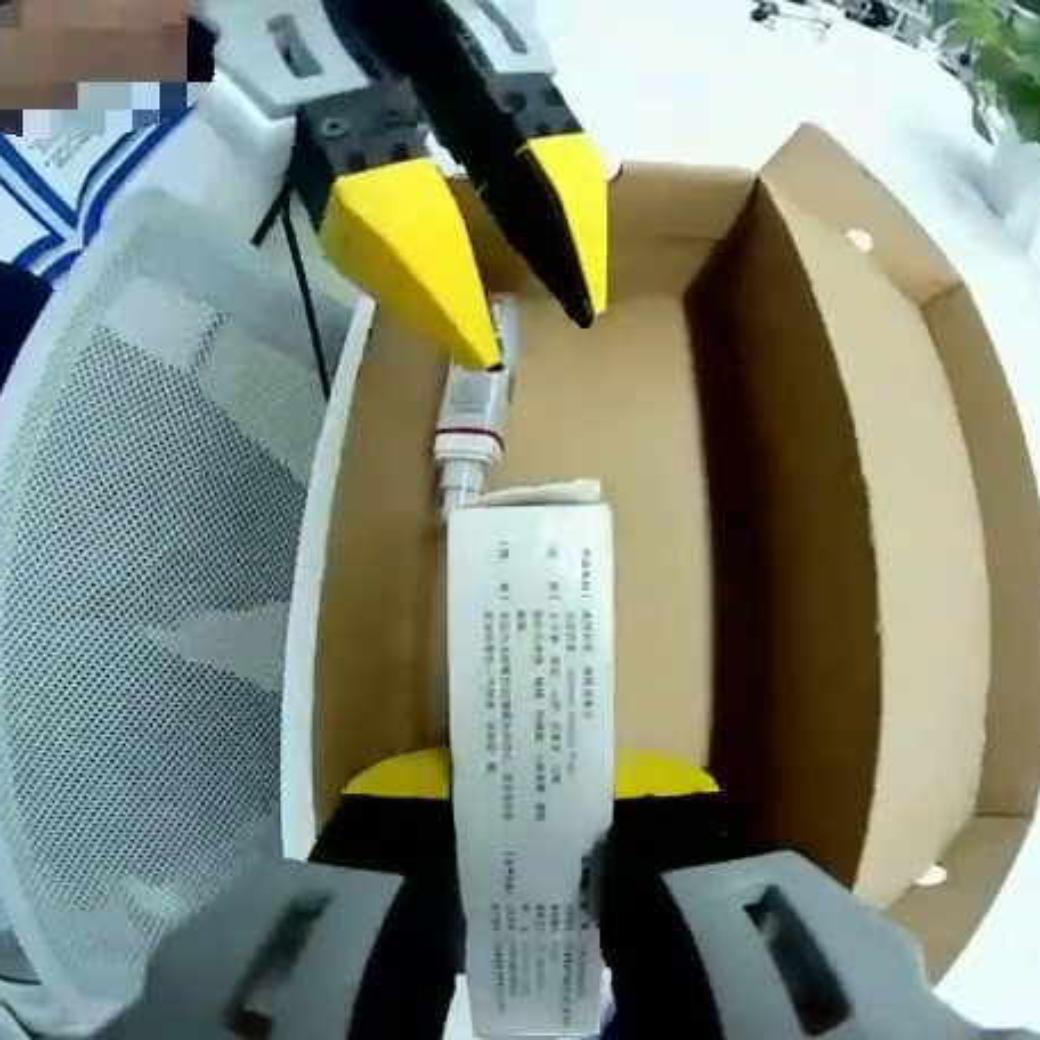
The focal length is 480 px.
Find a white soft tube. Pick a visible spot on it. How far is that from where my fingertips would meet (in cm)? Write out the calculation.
Where the fingertips would meet: pixel (568, 735), depth: about 12.8 cm
White soft tube: pixel (477, 393), depth: about 20.0 cm
Forward = object depth - fingertip depth = 20.0 - 12.8 = 7.2 cm
Right of the fingertips: about -3.3 cm
Down from the fingertips: about -11.8 cm
Straight-line distance = sqrt(forward^2 + right^2 + down^2) = sqrt(7.2^2 + (-3.3)^2 + (-11.8)^2) = 14.2 cm
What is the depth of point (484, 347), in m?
0.088
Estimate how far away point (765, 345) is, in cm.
17.1
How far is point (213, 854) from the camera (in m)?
0.177
